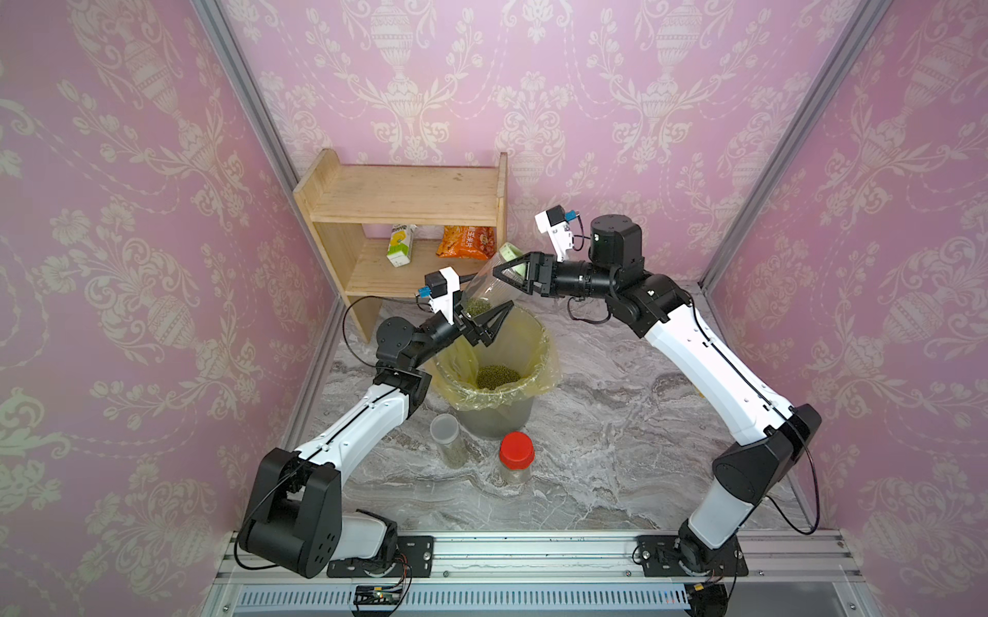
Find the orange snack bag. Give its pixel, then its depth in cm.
(455, 241), 97.2 cm
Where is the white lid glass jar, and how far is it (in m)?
(444, 428), 0.742 m
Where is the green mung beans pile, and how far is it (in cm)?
(488, 377), 97.2 cm
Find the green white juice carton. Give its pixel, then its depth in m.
(401, 236), 0.971 m
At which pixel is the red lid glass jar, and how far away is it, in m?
(517, 450), 0.761 m
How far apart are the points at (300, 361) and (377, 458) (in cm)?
37.7
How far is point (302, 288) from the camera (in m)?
1.060
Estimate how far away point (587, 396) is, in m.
0.981
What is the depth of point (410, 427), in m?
0.933
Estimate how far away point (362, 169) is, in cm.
87.0
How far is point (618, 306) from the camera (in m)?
0.529
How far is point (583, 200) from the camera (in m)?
1.031
